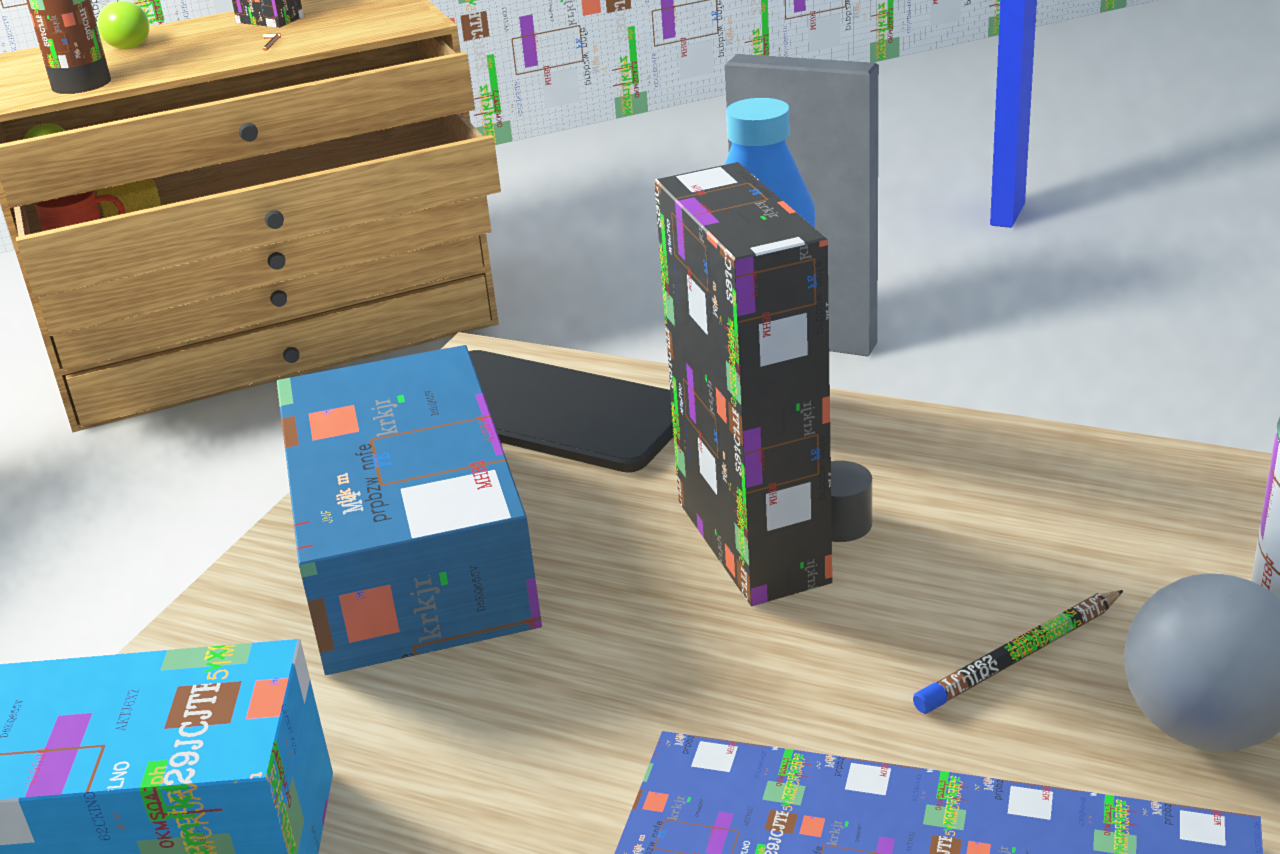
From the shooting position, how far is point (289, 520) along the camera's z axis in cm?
77.9

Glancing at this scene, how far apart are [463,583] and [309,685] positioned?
9.5cm

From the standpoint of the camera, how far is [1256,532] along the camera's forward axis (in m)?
0.71

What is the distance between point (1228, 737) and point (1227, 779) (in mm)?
25

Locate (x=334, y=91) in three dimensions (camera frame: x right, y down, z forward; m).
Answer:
(-0.458, -0.503, 2.326)

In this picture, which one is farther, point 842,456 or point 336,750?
point 842,456

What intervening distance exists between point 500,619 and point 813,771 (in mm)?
165

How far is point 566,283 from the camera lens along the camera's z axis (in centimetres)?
285.9

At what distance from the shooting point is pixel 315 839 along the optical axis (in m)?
0.58

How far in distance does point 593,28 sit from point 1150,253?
134.1cm

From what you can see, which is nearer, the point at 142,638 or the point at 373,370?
the point at 142,638

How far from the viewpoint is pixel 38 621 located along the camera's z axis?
210.3cm

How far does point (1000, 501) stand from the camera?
74.6 cm

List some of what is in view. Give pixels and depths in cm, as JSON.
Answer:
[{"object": "pencil", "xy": [1012, 652], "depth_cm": 64.1}, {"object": "box", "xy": [749, 377], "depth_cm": 63.1}]

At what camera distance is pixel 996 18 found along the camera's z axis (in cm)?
383.3

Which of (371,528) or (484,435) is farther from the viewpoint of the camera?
(484,435)

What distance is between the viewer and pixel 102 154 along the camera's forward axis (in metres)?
2.24

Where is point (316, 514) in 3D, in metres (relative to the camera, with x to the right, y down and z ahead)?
(-0.140, 0.038, 0.671)
